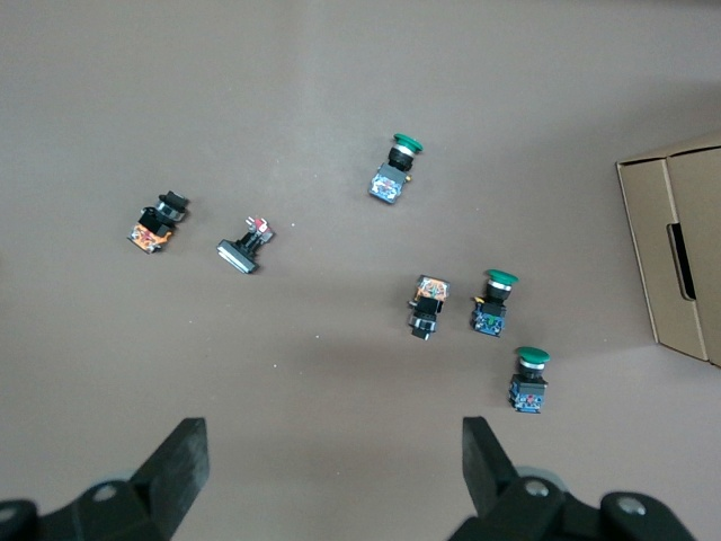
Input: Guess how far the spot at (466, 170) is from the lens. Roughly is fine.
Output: 54 cm
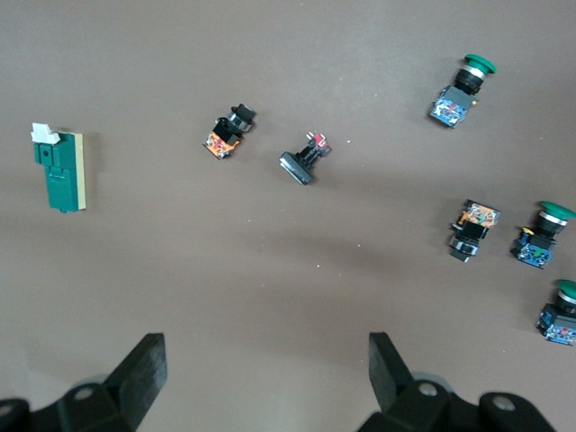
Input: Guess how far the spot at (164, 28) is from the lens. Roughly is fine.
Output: 47 cm
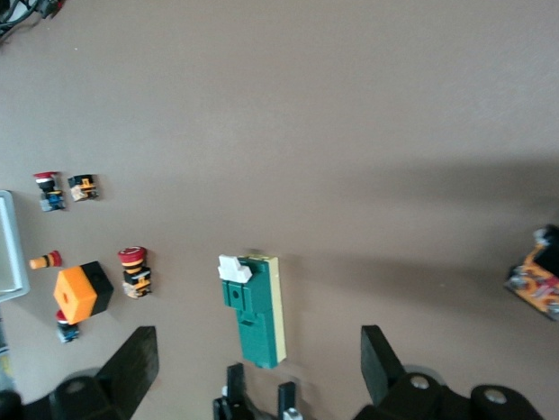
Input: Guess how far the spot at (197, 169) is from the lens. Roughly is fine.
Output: 43 cm
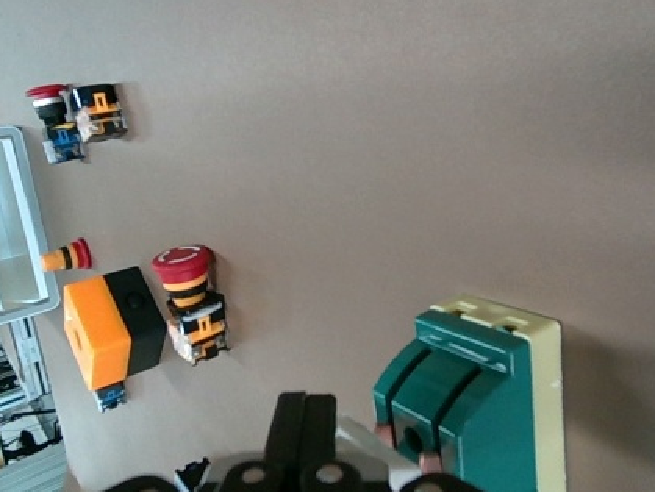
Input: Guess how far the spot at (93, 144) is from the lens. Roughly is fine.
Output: 58 cm
